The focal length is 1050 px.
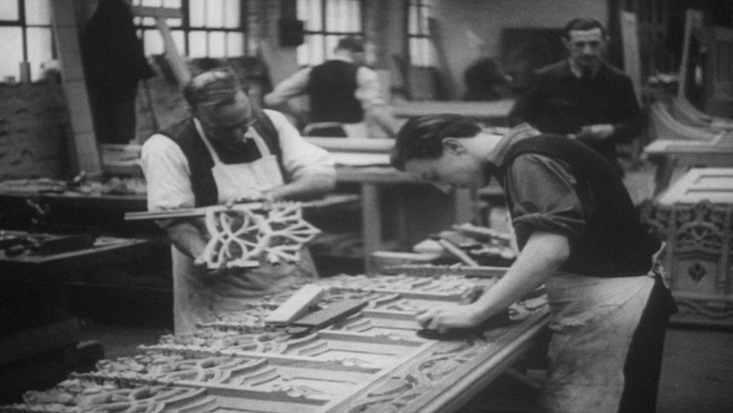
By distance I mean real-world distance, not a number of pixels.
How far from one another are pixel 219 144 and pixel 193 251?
444mm

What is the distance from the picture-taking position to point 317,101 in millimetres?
7465

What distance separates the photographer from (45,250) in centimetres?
420

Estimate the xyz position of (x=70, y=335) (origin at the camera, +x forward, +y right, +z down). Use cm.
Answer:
(487, -137, 59)

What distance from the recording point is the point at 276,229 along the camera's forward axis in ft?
11.6

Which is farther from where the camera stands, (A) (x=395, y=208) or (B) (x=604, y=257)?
(A) (x=395, y=208)

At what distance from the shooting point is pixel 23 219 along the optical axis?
529 cm

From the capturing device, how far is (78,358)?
499 cm

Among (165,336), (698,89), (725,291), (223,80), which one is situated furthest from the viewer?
(698,89)

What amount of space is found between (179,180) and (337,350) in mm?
1234

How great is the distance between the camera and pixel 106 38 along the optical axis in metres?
7.60

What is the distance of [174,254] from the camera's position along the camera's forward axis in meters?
3.94

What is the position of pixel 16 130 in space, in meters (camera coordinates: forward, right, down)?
(7.02, -2.33, -0.51)

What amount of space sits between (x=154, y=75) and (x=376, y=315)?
521 cm

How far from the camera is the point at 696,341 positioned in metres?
5.74

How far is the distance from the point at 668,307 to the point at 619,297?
29 cm

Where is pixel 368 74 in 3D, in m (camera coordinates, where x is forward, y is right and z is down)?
(7.41, 0.01, -0.93)

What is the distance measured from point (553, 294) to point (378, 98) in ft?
15.0

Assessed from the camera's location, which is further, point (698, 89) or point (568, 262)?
point (698, 89)

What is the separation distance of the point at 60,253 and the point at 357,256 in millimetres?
2597

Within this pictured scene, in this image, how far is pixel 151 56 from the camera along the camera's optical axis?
26.5 ft

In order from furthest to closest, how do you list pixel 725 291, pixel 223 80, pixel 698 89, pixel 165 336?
pixel 698 89 → pixel 725 291 → pixel 223 80 → pixel 165 336

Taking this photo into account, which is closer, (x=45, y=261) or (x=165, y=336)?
(x=165, y=336)
